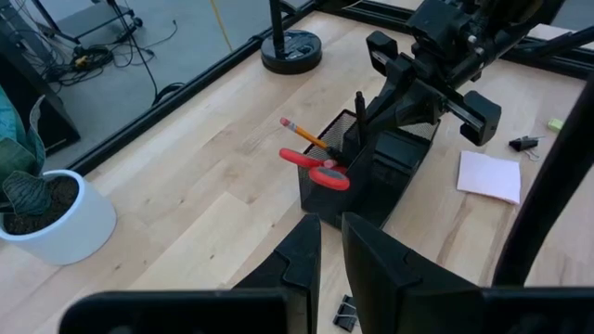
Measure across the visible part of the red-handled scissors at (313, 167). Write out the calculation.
Real size ≈ 6.6 cm
Opposite edges: (280, 155), (349, 181)
Apparent size = sqrt((349 - 280)^2 + (181 - 155)^2) = 74 px
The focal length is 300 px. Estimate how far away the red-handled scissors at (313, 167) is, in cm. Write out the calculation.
Distance = focal length * real size / apparent size = 300 * 6.6 / 74 = 26.8 cm
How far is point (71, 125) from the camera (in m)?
1.703
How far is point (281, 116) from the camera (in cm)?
52.5
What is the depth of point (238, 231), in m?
0.392
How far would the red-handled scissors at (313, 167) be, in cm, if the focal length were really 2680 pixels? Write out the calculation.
Distance = focal length * real size / apparent size = 2680 * 6.6 / 74 = 239.0 cm
